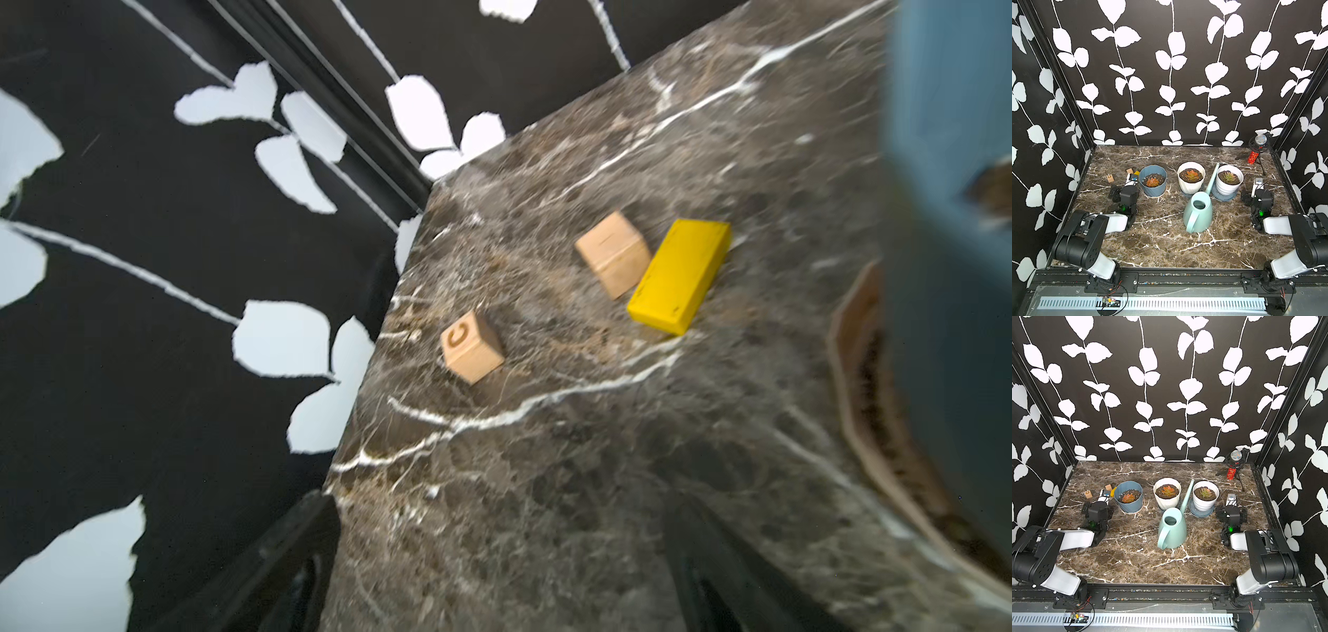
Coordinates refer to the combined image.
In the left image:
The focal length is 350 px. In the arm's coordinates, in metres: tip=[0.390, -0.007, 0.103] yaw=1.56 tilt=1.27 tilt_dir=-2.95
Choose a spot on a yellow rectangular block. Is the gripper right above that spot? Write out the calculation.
Yellow rectangular block: pixel (679, 275)
Spot straight below the gripper: (614, 559)
Gap right in the image ≈ 0.067 m
Gap up in the image ≈ 0.107 m
Image right, in the arm's axes = (cos(yaw), sin(yaw)) = (cos(1.56), sin(1.56)) = (0.011, 1.000)
Image up, in the arm's axes = (-sin(yaw), cos(yaw)) = (-1.000, 0.011)
Move = gap right * image right + gap up * image up = 0.067 * (0.011, 1.000) + 0.107 * (-1.000, 0.011) = (-0.106, 0.068) m
New position = tip + move = (0.390, -0.007) + (-0.106, 0.068) = (0.284, 0.061) m
Length of the move = sqrt((-0.106)^2 + 0.068^2) = 0.126 m
Lined up (within 0.02 m)? 0.126 >= 0.02, so no
